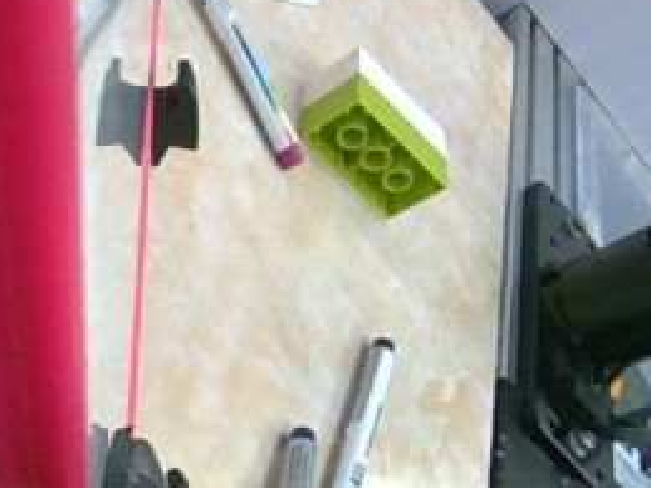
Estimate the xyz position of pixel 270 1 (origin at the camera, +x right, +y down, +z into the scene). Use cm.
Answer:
(-2.8, -11.3, 52.4)

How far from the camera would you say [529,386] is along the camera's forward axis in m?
0.547

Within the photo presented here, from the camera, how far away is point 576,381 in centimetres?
57.9

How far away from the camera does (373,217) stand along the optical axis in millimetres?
509

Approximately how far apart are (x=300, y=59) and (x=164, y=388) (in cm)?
22.8

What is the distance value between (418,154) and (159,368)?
19.9 cm

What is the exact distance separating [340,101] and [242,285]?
0.384 feet

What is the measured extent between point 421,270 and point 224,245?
0.146 meters

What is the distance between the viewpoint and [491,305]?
0.574 metres

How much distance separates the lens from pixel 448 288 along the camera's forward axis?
542 mm

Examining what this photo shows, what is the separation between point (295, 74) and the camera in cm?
51.0

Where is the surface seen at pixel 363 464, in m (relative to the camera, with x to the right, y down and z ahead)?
(0.012, 0.078, 0.396)

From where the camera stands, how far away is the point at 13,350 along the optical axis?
0.058 metres

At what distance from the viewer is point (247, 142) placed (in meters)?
0.450

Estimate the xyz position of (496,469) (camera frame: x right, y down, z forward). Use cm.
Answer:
(7.1, 9.9, 49.8)

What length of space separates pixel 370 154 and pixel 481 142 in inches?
6.84

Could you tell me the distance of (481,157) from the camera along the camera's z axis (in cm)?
65.2
